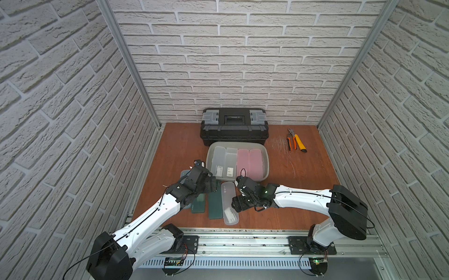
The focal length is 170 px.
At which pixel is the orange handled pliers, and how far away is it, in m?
(291, 133), 1.182 m
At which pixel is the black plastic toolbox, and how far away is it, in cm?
(221, 124), 98.7 cm
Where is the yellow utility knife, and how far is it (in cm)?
(302, 148), 109.0 cm
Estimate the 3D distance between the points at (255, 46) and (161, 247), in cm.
95.9
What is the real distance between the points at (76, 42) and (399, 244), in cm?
144.2
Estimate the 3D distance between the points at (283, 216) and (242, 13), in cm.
96.8
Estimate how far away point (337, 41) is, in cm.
83.3
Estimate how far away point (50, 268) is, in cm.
52.5
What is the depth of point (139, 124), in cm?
102.9
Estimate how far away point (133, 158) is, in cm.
96.5
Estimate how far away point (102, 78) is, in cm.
71.9
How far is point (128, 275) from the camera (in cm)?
43.1
